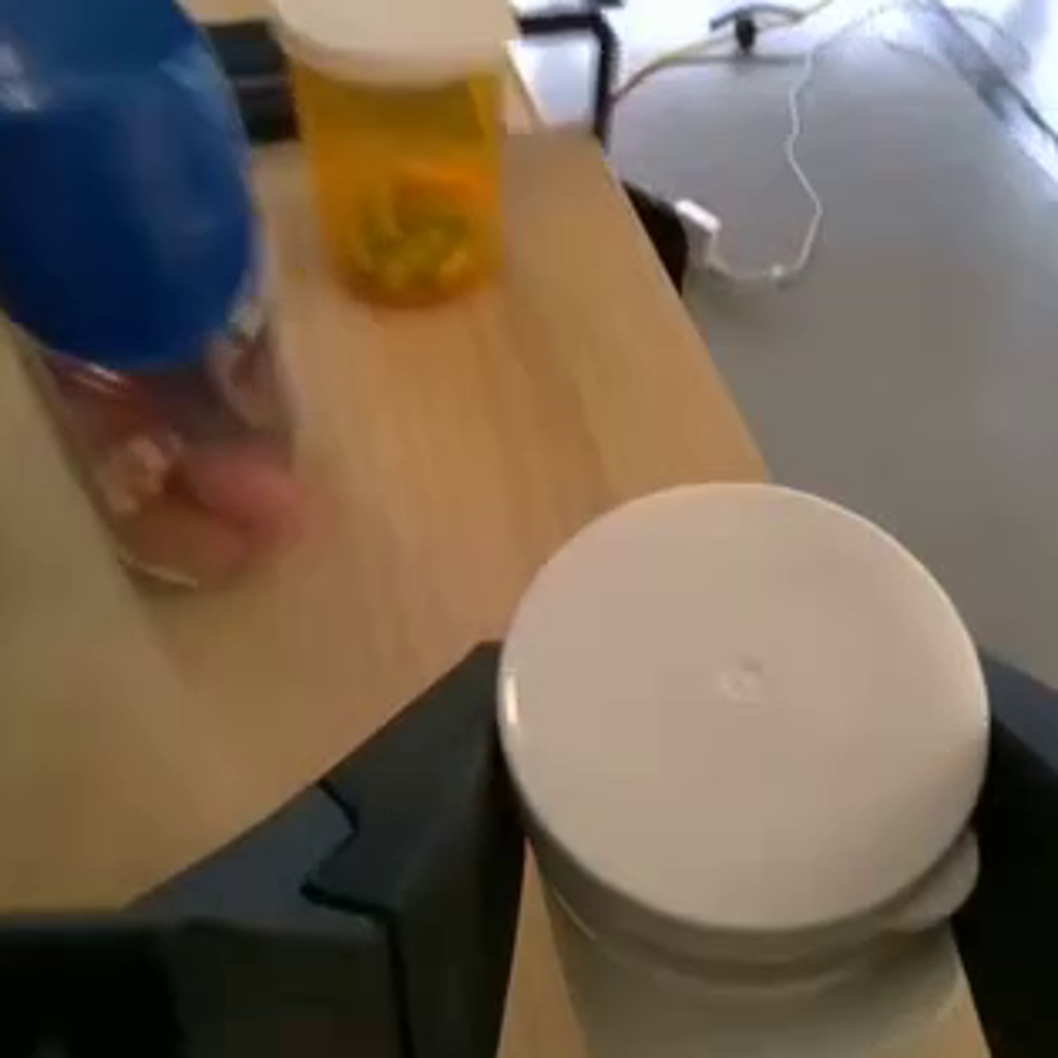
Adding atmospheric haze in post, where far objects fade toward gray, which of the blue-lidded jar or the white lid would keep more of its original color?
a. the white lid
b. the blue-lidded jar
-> a. the white lid
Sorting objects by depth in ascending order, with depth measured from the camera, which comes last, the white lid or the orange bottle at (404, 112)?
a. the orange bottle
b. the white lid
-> a. the orange bottle
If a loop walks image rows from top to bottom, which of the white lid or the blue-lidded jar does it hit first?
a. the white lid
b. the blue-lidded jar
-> b. the blue-lidded jar
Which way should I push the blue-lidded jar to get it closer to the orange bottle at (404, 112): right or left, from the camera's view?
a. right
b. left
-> a. right
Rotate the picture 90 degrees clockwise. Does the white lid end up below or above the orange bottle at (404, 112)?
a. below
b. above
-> a. below
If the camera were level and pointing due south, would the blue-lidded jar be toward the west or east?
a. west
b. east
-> b. east
